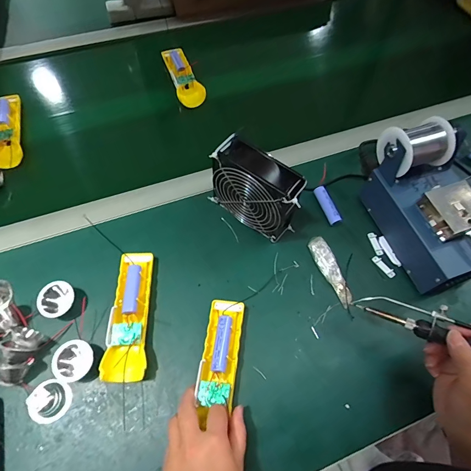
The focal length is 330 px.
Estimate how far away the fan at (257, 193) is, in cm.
46.3
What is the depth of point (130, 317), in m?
0.416
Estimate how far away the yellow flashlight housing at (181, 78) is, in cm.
65.5
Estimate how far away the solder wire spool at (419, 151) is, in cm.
45.0
